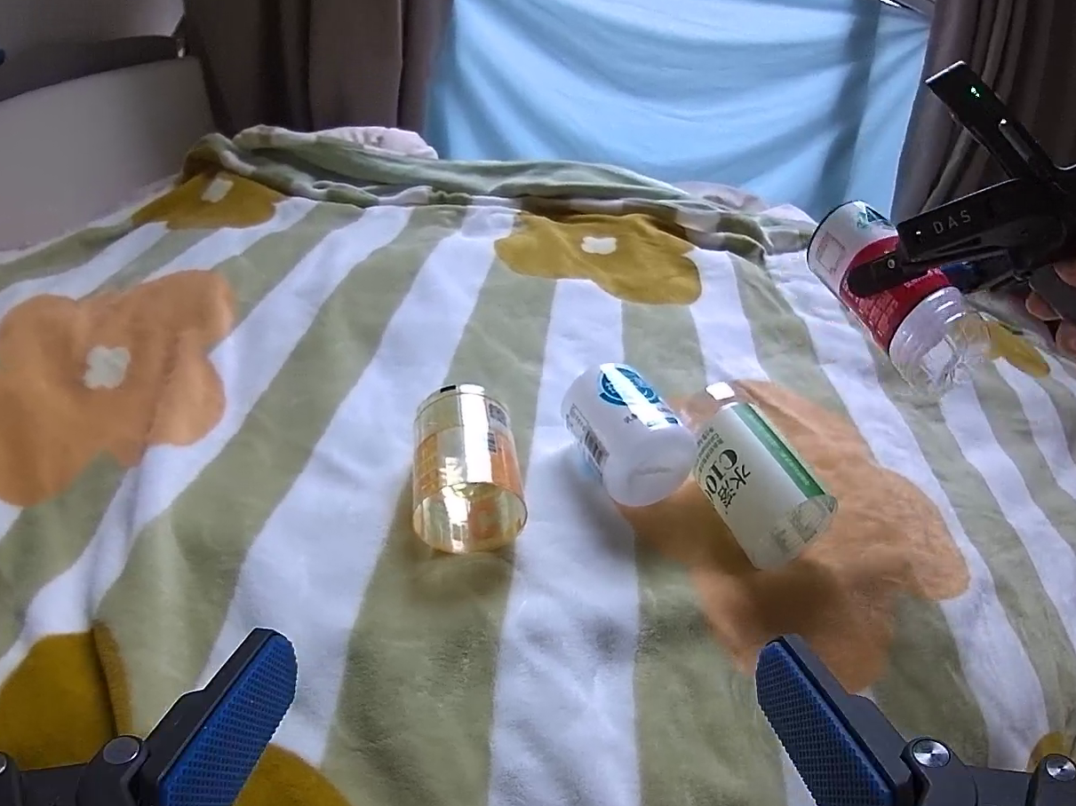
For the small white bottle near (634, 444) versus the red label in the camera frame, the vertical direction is down.
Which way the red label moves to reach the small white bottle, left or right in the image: left.
